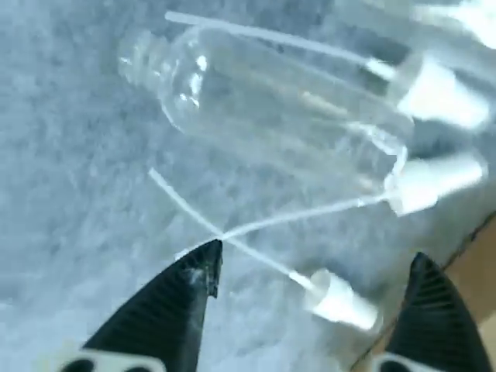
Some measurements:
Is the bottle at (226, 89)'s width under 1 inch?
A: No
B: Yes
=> A
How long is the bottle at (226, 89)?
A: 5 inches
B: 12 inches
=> A
